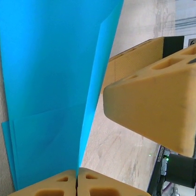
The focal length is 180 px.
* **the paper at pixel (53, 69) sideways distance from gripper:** left: 12 mm
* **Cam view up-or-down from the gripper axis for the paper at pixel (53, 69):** up
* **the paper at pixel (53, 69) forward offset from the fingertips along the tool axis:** 25 mm
